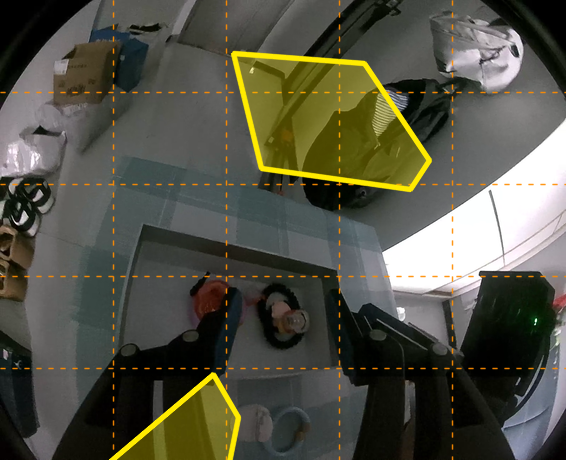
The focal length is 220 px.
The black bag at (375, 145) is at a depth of 43.5 centimetres.
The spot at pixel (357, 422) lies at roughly 19.6 centimetres from the camera.
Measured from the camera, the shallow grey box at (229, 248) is 16.7 centimetres away.
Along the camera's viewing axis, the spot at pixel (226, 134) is 97.9 centimetres out.
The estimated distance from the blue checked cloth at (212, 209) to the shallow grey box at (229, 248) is 9.4 centimetres.
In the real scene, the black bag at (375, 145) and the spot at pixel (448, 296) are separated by 160.6 centimetres, point to point.
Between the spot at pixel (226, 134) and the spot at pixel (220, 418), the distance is 110.9 centimetres.
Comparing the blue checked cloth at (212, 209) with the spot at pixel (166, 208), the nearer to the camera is the spot at pixel (166, 208).
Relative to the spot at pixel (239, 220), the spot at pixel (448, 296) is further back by 109.7 centimetres.
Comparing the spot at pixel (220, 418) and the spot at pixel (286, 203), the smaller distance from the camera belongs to the spot at pixel (220, 418).
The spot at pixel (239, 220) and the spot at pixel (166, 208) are 8.7 centimetres apart.
